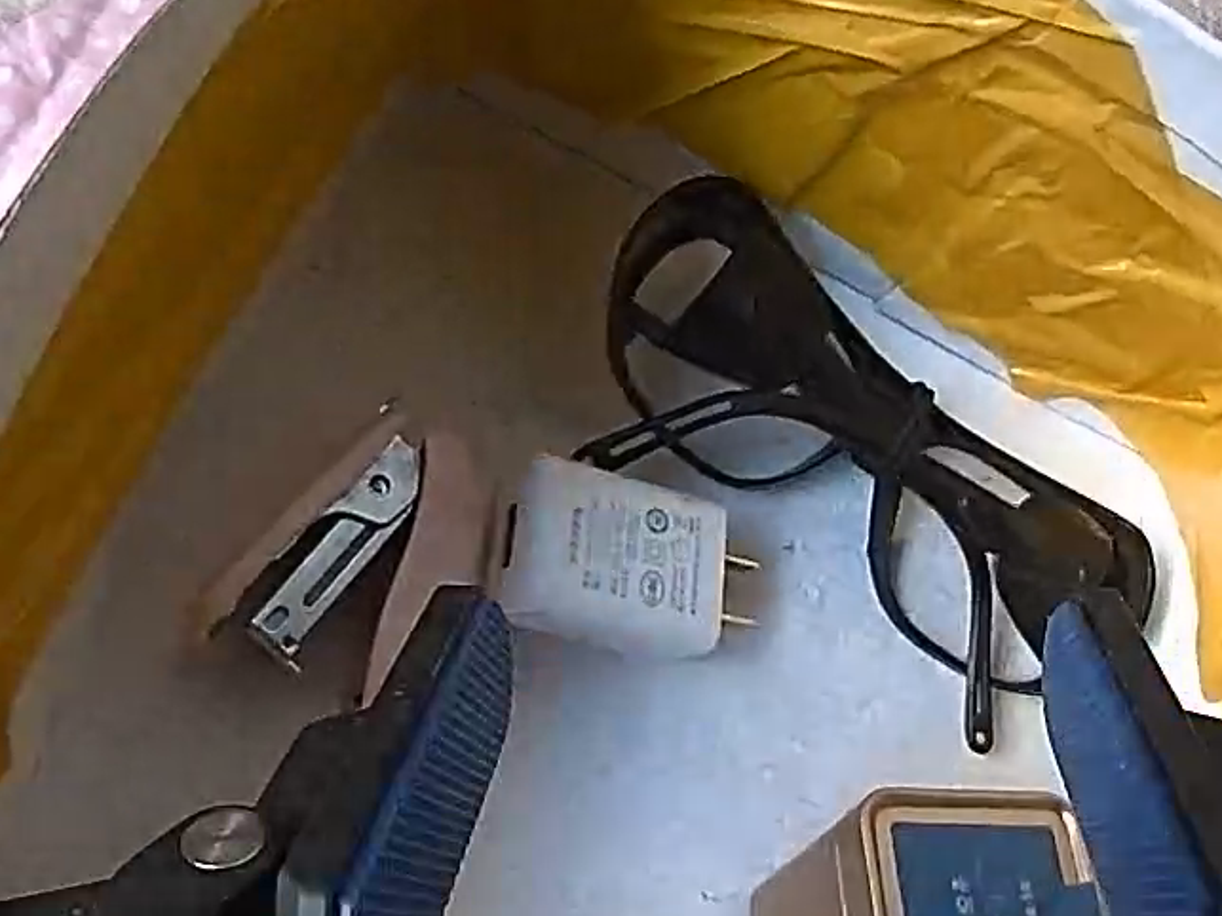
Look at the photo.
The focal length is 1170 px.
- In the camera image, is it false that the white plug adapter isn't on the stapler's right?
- Yes
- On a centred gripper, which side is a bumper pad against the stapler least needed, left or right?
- Right
